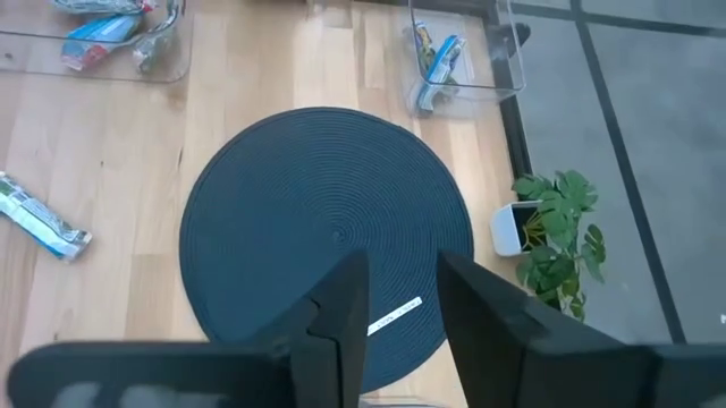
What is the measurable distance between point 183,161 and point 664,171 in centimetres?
216.7

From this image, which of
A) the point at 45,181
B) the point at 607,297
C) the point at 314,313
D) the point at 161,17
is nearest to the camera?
the point at 314,313

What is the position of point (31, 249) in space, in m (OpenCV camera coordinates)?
(-0.369, 0.052, 0.401)

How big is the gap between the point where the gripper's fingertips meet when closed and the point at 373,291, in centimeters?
37.9

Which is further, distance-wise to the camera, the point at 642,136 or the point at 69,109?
the point at 642,136

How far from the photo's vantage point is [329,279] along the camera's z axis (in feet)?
0.256

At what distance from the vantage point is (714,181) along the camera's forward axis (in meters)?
1.844

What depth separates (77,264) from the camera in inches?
16.04

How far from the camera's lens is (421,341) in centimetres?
47.2

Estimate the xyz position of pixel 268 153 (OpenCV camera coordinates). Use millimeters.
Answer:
(-128, -67, 493)

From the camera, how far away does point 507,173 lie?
0.571m

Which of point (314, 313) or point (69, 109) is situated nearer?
point (314, 313)

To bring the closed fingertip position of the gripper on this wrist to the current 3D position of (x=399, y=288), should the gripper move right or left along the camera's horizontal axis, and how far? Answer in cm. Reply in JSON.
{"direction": "right", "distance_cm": 3.8}

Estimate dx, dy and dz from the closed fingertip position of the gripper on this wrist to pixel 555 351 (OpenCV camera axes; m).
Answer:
(0.015, 0.001, -0.061)

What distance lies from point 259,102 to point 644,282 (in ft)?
5.967

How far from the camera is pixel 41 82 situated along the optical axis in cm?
45.4

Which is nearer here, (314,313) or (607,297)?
(314,313)

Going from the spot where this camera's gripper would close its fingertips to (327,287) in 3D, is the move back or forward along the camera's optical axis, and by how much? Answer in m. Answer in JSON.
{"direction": "back", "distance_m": 0.035}

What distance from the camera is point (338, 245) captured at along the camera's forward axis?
481 mm

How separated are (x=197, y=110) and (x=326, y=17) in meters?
0.253

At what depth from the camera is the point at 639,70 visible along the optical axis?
1.930 m

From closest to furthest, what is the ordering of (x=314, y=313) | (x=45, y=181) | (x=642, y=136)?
(x=314, y=313)
(x=45, y=181)
(x=642, y=136)

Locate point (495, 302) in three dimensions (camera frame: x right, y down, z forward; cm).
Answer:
(2.5, 1.8, 6.8)

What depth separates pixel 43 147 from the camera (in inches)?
17.07

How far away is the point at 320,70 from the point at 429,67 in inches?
6.50

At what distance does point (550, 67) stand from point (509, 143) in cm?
150.3

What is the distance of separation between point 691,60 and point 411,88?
239.8 cm
